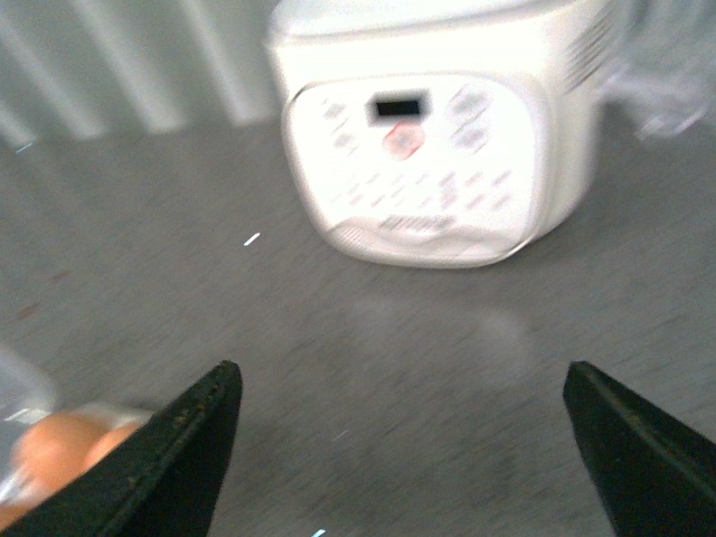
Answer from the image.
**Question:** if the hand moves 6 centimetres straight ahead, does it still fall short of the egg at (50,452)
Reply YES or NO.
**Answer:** YES.

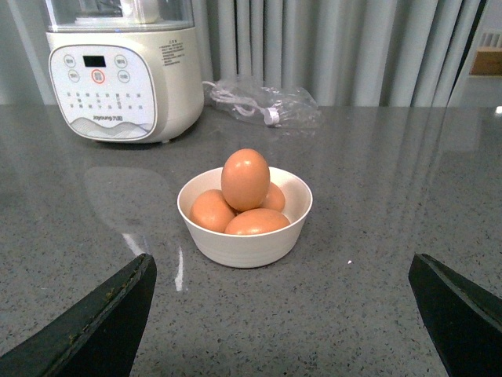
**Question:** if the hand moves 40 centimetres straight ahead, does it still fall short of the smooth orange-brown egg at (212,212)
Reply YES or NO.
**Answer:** NO.

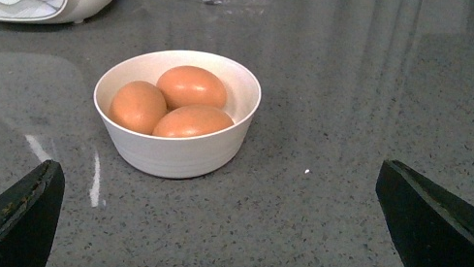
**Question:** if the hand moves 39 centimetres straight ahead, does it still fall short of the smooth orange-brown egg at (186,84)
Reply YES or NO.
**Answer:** NO.

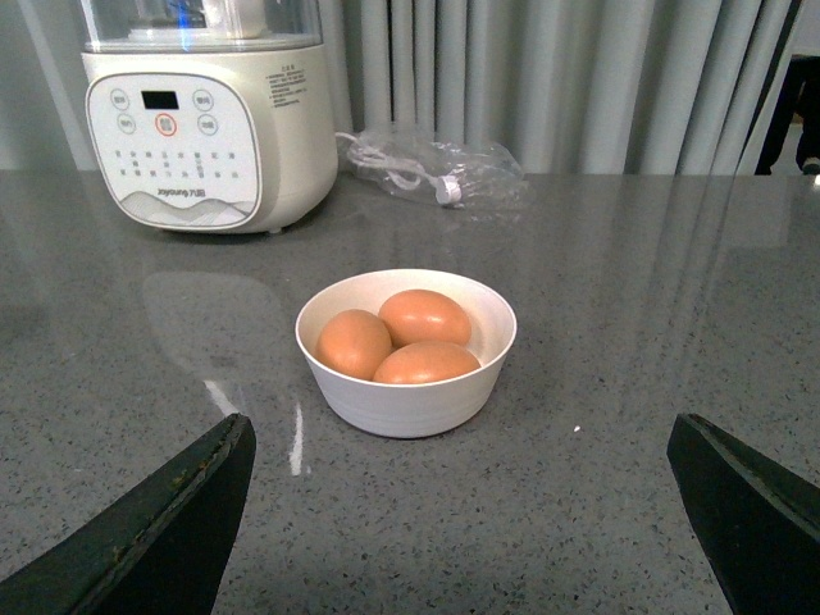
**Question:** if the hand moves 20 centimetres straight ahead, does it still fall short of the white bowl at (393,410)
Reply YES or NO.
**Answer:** NO.

